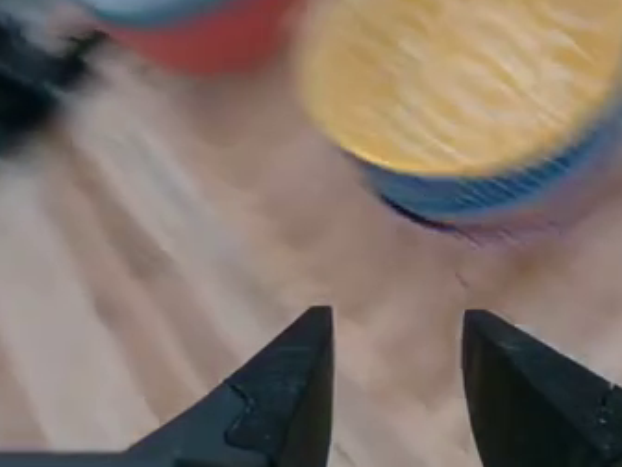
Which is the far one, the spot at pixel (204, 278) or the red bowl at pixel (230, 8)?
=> The spot at pixel (204, 278)
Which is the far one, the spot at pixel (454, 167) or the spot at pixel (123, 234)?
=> The spot at pixel (123, 234)
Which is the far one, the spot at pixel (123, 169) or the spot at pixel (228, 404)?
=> The spot at pixel (123, 169)
